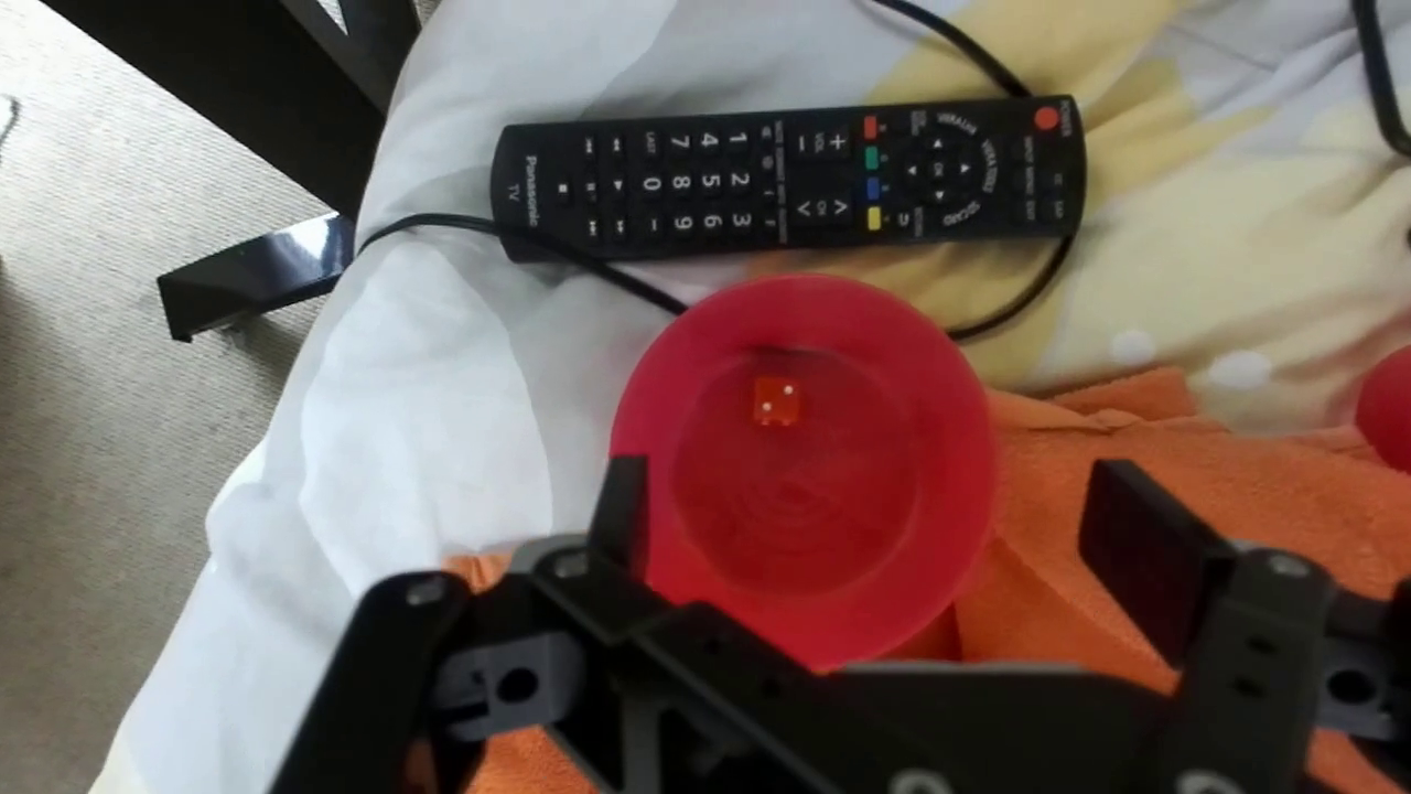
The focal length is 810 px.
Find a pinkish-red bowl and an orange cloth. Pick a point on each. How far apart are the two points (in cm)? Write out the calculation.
Pinkish-red bowl: at (958, 486), depth ≈ 26.0 cm
Orange cloth: at (1312, 486), depth ≈ 24.6 cm
Gap across the image ≈ 10.3 cm
Depth gap = 26.0 - 24.6 = 1.4 cm
Total distance = sqrt(gap across the image^2 + depth gap^2) = sqrt(10.3^2 + 1.4^2) = 10.4 cm
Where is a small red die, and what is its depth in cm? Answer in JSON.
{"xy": [777, 401], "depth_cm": 28.9}
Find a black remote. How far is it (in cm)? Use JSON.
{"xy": [788, 179], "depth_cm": 29.0}
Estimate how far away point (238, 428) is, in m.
1.006
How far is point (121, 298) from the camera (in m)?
1.005
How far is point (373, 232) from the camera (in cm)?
32.6
